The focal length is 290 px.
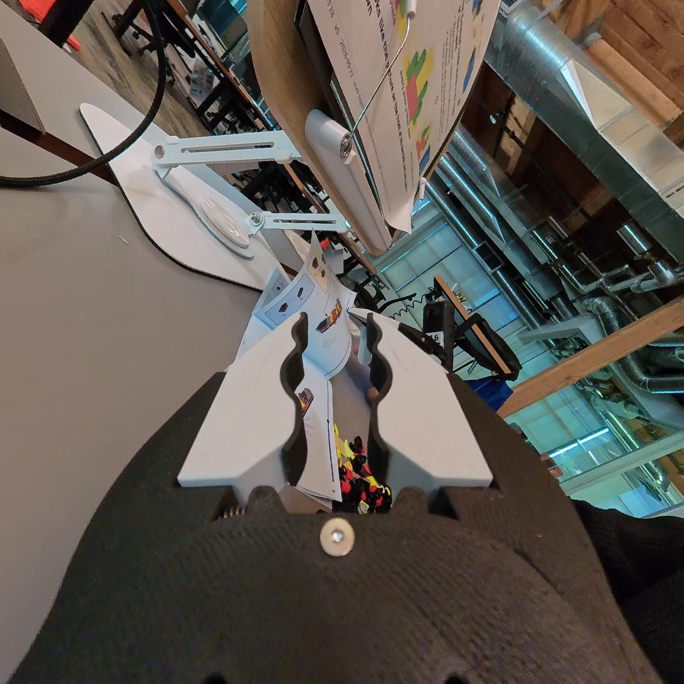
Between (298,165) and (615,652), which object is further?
(298,165)

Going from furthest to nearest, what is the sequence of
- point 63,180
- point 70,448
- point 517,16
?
point 517,16 → point 63,180 → point 70,448

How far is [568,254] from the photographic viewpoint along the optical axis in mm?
4091

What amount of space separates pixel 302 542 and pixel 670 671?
15.09 inches

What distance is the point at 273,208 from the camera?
331.5 centimetres

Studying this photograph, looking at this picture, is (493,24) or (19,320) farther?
(493,24)

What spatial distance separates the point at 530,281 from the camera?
16.281 ft

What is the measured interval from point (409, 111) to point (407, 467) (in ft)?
0.915

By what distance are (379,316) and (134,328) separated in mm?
125

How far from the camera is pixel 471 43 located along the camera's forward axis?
0.916ft

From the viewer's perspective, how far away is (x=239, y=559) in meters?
0.047

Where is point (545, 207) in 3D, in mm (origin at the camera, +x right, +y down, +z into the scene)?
(3064, -2022, 4326)

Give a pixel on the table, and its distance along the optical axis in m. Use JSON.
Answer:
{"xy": [92, 333], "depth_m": 0.127}

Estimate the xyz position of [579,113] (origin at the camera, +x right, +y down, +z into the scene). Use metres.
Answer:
(1.757, -1.691, 2.120)

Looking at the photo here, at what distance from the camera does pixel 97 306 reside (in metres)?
0.137

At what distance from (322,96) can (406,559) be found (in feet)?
0.701

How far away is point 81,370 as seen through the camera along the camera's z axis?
0.114m

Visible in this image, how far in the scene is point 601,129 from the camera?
2.068 meters
